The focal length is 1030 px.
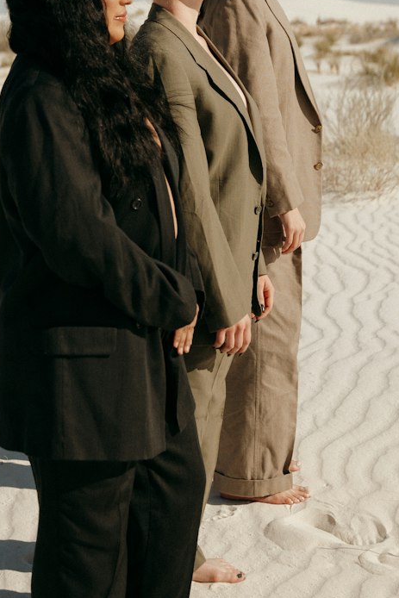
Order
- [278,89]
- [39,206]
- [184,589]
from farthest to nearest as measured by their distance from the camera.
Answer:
[278,89] > [184,589] > [39,206]

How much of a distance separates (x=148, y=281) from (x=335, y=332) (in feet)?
13.8

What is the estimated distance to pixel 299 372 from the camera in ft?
18.1

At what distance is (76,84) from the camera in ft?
6.53

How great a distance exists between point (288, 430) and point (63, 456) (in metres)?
1.64

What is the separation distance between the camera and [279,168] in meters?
3.04

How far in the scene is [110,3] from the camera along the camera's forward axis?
2.04 meters

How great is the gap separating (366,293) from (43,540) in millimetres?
5006

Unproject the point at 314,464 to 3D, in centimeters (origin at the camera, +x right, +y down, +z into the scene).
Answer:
(45, 64, 418)

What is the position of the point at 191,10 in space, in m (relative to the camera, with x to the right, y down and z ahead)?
(-0.02, -0.77, 2.72)

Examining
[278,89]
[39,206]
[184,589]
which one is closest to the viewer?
[39,206]

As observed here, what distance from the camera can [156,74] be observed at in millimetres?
2471

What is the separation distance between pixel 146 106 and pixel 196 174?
31cm

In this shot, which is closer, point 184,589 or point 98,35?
point 98,35

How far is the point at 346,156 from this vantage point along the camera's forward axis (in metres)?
10.6

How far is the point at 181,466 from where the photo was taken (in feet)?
7.83

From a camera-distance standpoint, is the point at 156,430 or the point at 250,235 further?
the point at 250,235

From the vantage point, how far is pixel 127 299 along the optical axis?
2022mm

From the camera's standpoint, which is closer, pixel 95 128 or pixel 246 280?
pixel 95 128

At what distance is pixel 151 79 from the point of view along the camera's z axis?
90.2 inches

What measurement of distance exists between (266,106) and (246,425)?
1092 mm

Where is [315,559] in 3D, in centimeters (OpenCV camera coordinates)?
(36, 81, 339)

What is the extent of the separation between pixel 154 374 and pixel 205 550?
145 centimetres
